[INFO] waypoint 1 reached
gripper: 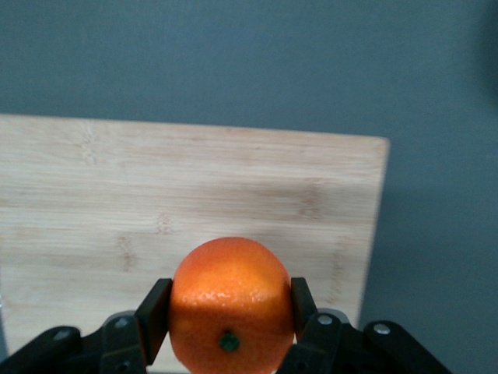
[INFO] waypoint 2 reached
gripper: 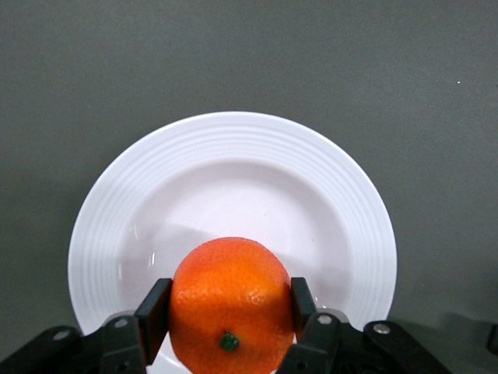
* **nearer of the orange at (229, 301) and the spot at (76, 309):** orange at (229, 301)
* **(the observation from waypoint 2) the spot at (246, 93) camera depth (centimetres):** 21.3
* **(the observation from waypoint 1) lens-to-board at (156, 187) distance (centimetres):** 24.7
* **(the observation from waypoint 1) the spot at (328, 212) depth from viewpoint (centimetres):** 25.4
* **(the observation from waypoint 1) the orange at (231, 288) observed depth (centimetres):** 13.5
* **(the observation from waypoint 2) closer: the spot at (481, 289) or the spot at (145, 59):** spot at (145, 59)
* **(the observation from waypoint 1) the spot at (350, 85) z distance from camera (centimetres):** 24.2
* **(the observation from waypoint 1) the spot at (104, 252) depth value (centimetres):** 26.1
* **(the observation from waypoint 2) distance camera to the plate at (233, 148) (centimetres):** 19.3
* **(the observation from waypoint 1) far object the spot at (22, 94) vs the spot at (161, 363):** spot at (161, 363)
